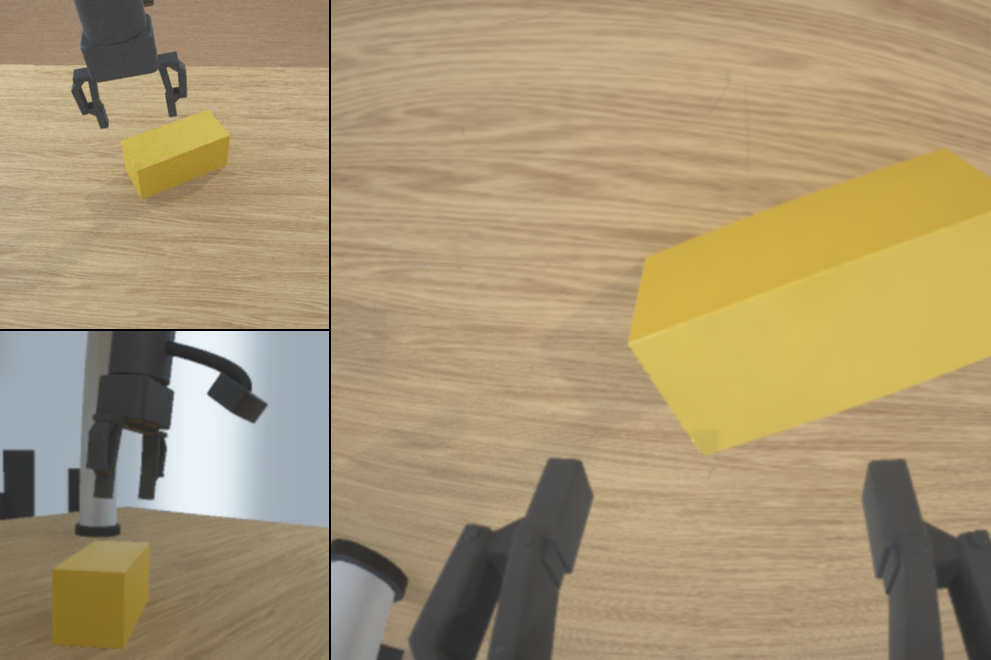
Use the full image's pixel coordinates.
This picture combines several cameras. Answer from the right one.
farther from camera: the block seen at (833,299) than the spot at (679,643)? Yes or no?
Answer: no
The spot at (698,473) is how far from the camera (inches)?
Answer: 12
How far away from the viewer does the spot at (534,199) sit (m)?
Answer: 0.21
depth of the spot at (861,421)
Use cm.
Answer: 27
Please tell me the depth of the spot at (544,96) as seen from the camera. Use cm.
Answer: 18
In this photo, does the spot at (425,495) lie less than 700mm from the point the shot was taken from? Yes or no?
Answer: yes
